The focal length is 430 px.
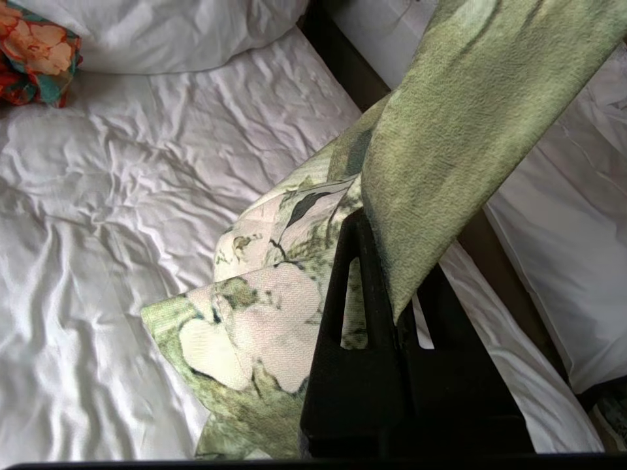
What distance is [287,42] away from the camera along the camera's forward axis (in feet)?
3.479

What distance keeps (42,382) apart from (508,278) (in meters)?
1.281

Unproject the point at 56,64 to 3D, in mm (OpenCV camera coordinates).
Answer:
(-394, -263, 670)

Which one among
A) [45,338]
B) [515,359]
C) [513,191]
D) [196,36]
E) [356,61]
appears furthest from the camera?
[356,61]

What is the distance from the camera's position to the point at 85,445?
46.2cm

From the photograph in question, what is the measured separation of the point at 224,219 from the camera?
695 mm

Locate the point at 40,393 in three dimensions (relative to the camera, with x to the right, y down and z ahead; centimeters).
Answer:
(-30.1, 17.6, 47.8)

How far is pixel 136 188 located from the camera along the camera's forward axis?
68.1 cm

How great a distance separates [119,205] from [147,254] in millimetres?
99

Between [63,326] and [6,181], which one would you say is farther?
[6,181]

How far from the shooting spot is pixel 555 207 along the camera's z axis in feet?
3.842

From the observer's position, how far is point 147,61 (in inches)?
31.85

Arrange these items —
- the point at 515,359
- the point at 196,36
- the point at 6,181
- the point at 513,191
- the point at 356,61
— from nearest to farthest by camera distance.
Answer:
the point at 6,181
the point at 515,359
the point at 196,36
the point at 513,191
the point at 356,61

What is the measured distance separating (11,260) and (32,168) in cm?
16.3

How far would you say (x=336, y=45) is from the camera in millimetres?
1844

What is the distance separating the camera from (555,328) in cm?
124.7

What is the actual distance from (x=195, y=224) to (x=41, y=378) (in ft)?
0.934

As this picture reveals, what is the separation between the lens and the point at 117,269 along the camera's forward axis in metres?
0.588

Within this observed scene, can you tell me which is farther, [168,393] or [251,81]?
[251,81]

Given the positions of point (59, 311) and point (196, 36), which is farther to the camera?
point (196, 36)

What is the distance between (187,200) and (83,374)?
297 mm

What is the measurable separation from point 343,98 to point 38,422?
0.858 metres

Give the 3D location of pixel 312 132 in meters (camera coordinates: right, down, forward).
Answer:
(-0.001, -0.218, 0.895)
